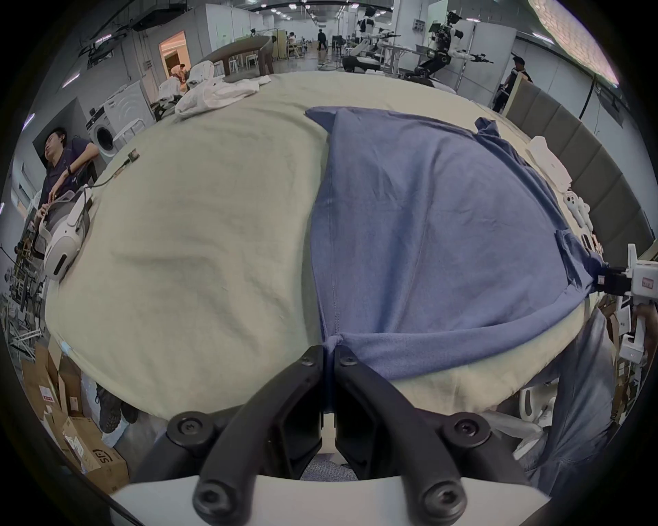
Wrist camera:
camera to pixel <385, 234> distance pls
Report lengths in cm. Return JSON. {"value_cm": 18.2}
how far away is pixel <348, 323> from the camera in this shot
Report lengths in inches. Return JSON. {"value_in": 5.7}
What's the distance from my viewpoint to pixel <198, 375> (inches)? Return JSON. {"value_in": 4.9}
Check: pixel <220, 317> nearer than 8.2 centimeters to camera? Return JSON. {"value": false}
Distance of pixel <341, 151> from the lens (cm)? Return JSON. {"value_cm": 22.6}
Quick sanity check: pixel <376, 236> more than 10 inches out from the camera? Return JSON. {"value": false}
